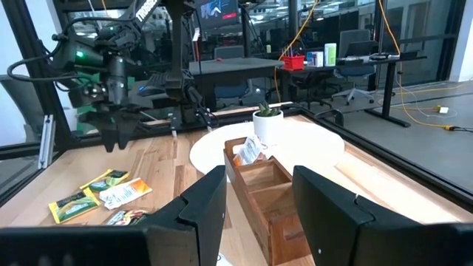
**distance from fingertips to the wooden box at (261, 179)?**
about 0.305 m

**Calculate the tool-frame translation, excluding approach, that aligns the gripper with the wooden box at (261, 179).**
0.025 m to the right, 0.160 m down

